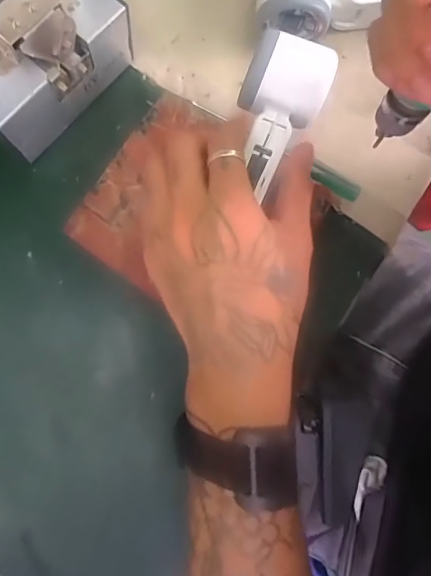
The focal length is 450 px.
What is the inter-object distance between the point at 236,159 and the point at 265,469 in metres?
0.15

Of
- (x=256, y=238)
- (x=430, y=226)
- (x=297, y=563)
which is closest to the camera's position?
(x=256, y=238)

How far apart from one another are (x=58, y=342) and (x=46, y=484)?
0.09m

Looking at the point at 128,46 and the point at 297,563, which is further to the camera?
the point at 128,46

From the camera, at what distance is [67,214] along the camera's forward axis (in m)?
0.34

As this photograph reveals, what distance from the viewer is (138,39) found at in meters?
0.34

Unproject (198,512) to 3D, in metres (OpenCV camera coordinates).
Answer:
(-0.011, 0.107, 0.263)

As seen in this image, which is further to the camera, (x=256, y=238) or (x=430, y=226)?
(x=430, y=226)

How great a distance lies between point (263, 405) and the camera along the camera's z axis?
252 millimetres

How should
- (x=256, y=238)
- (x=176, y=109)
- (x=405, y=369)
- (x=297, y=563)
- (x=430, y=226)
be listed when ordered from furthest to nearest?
(x=430, y=226), (x=405, y=369), (x=176, y=109), (x=297, y=563), (x=256, y=238)

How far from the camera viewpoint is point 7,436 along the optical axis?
33.1cm

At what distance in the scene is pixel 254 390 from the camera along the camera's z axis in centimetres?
25.2

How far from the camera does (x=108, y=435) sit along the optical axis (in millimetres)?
333

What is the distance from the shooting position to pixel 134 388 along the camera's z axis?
0.34 metres

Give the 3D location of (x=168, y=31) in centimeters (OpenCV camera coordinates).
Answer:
(-3.9, -22.3, 34.6)

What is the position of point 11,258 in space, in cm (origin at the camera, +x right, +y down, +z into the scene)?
(-15.6, -2.5, 33.3)

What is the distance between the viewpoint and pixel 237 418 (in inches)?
9.93

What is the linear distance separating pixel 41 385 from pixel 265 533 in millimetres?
172

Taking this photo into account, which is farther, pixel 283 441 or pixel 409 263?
pixel 409 263

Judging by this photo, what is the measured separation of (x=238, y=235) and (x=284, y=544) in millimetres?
149

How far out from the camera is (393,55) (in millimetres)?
187

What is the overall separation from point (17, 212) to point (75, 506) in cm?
20.4

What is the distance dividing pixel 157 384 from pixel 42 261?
0.12 metres
